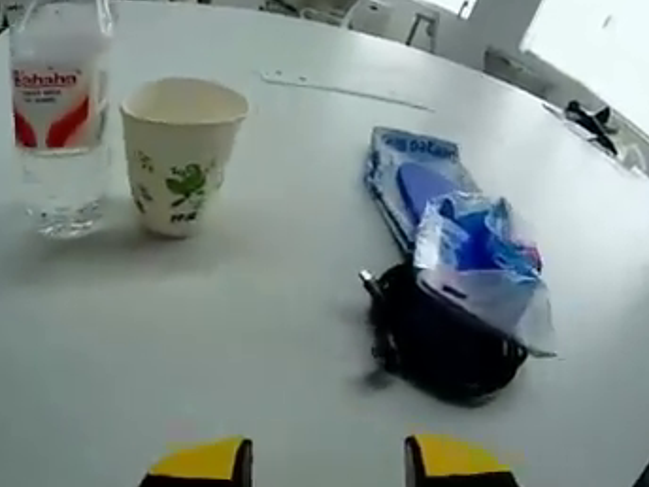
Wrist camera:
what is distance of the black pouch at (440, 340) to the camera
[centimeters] 20.8 centimeters.
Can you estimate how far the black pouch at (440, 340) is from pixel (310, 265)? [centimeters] 9.4 centimeters.
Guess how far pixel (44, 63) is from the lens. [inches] 5.1 inches.
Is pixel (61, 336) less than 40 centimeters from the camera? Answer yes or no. Yes.
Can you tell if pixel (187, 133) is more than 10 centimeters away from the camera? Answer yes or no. Yes.
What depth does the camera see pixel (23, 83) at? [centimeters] 13.2 centimeters.
